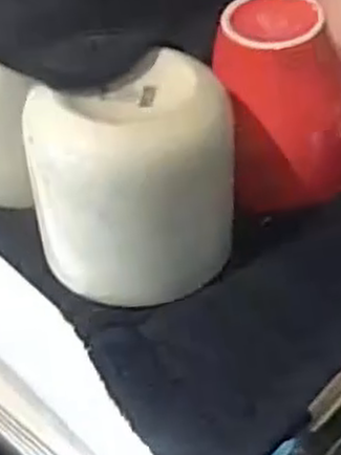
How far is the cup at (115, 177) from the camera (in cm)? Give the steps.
Edge pixels: (148, 53), (146, 307)
Physical size ≈ 10.5 cm
Apparent size = √((148 − 146)² + (307 − 53)²) = 254 px
Focal length ≈ 800 px
Distance = focal length × physical size ÷ apparent size = 800 × 10.5 ÷ 254 = 33.1 cm
